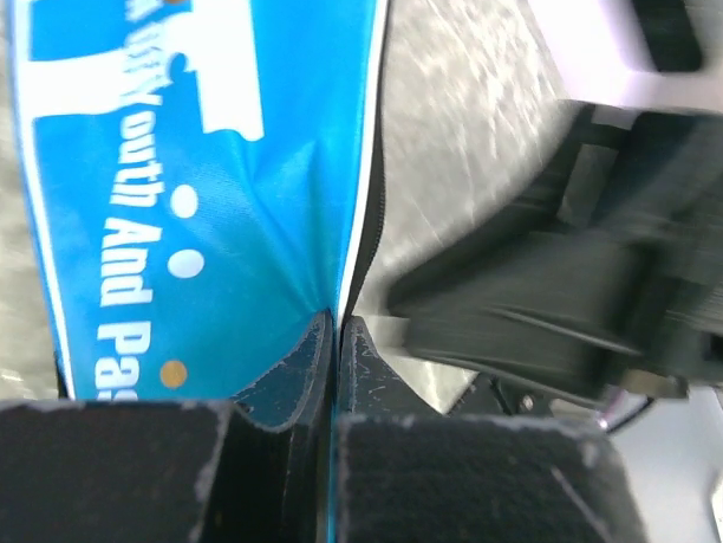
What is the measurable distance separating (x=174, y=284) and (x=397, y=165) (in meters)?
0.254

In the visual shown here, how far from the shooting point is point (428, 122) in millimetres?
408

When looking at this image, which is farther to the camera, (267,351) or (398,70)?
(398,70)

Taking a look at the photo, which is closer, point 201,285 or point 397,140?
point 201,285

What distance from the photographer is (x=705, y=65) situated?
164 millimetres

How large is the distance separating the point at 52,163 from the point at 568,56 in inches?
22.93

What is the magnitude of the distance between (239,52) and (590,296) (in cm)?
15.4

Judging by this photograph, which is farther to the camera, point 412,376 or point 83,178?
point 412,376

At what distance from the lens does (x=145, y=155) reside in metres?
0.173

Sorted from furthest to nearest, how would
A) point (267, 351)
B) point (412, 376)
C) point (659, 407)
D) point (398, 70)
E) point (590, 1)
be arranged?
point (659, 407), point (590, 1), point (398, 70), point (412, 376), point (267, 351)

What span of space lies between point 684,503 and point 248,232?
71.1 cm

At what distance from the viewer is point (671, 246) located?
5.61 inches

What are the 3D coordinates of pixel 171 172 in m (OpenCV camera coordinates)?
(-0.070, -0.037, 0.170)

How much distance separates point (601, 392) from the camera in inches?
6.35

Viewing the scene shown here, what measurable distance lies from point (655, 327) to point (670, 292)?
0.041ft

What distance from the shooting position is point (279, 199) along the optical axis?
164mm

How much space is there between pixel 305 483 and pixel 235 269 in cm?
11.4

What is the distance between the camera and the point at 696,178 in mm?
135

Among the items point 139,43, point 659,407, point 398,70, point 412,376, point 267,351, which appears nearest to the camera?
point 267,351

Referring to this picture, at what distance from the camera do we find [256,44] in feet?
0.569

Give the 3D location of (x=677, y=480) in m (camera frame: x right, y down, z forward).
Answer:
(0.411, 0.272, 0.595)

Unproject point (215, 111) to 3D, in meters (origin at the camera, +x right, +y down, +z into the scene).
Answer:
(-0.054, -0.059, 0.171)

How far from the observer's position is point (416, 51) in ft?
1.346
